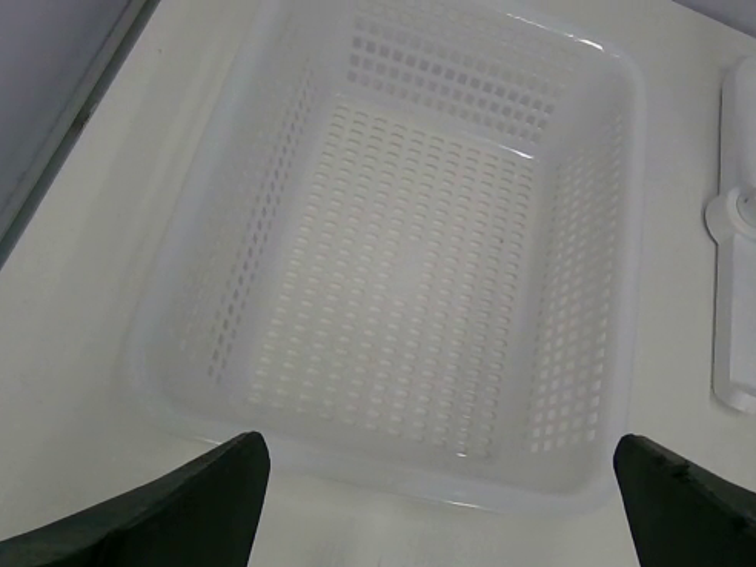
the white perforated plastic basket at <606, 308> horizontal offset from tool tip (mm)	right 95
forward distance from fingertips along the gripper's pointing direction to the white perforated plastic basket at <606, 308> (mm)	192
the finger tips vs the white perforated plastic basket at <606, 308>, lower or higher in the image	lower
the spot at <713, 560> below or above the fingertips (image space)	below
